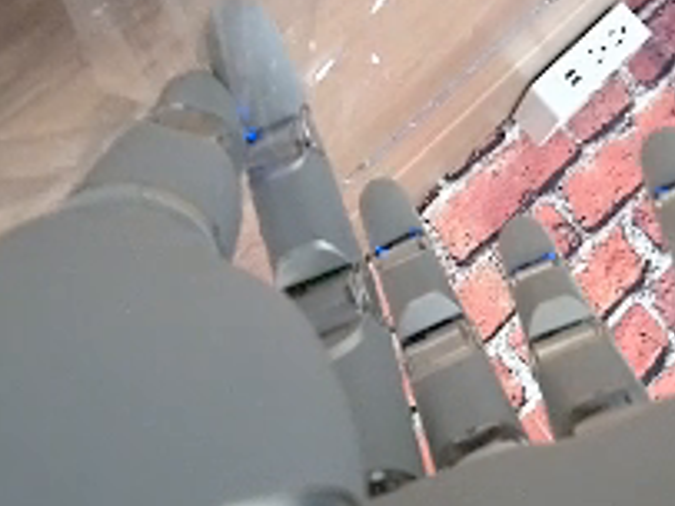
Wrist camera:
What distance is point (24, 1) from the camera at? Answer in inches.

6.5 inches

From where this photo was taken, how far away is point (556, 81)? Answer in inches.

27.8 inches

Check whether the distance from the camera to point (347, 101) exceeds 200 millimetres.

Yes

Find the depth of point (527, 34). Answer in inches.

21.6 inches

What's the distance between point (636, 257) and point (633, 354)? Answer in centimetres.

9.6 centimetres

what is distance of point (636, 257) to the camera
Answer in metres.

0.765 metres

